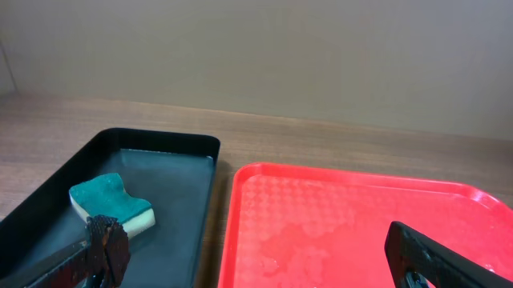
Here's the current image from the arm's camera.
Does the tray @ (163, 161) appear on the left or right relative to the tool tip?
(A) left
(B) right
A
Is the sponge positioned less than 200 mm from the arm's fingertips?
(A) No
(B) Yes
A
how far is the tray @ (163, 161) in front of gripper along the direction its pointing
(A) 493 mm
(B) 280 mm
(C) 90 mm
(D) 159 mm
B
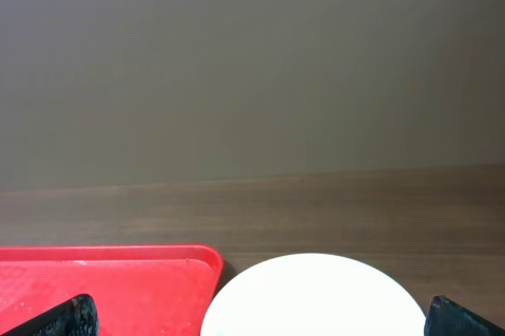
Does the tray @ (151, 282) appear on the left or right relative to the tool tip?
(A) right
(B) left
B
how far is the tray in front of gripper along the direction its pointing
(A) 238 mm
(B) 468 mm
A
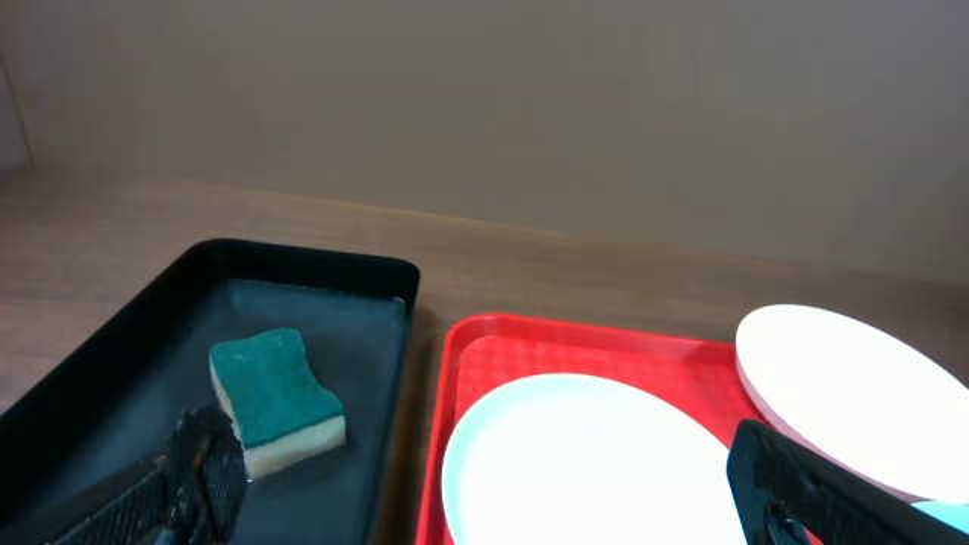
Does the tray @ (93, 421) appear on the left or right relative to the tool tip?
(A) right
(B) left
B
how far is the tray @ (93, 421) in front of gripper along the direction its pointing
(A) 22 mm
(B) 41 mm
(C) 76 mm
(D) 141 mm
D
